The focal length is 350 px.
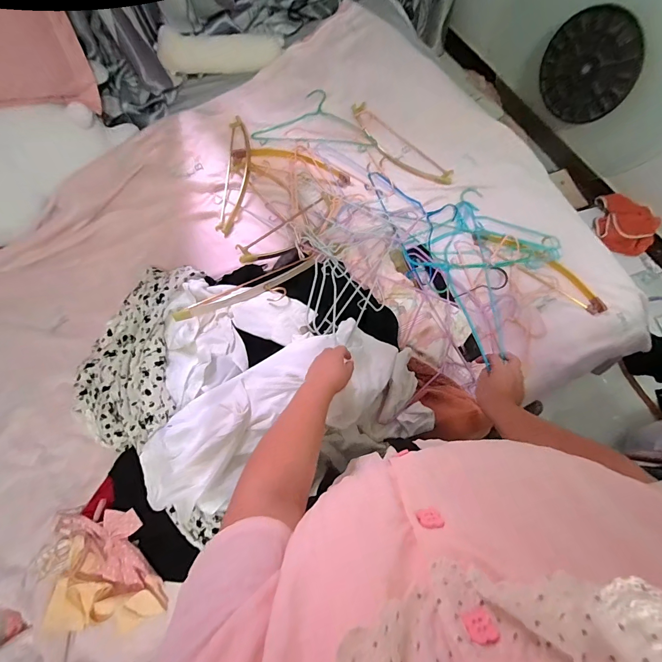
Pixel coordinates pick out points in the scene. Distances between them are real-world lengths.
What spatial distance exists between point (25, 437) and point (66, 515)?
0.234 meters

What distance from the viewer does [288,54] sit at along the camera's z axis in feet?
3.602

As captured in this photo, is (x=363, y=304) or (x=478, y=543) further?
(x=363, y=304)

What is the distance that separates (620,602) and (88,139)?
4.301 ft

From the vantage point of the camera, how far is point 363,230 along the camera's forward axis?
95.1 cm

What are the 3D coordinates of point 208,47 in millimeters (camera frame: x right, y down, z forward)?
(-373, -866, 1067)

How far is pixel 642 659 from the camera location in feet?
0.434

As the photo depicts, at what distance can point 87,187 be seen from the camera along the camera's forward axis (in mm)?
1007

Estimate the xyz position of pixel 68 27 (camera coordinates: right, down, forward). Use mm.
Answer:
(-643, -743, 856)

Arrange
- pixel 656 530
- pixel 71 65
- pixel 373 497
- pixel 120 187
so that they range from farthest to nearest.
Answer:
pixel 120 187
pixel 71 65
pixel 373 497
pixel 656 530

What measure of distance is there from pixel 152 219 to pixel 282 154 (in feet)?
1.360

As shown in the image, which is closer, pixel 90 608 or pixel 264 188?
pixel 90 608

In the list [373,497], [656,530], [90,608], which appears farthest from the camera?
[90,608]

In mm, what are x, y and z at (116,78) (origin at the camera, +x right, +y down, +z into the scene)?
(-639, -752, 1041)

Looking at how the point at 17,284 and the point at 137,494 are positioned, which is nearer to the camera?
the point at 137,494

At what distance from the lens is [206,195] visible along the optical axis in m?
1.016

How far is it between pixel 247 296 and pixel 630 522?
2.349ft

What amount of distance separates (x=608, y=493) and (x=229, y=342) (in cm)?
64.8

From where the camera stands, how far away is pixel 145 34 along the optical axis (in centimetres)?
98.2

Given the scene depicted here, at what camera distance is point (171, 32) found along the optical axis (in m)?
1.019

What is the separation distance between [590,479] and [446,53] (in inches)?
70.20

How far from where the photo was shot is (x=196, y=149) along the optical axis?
1049 millimetres

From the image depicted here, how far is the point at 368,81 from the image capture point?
3.350 feet
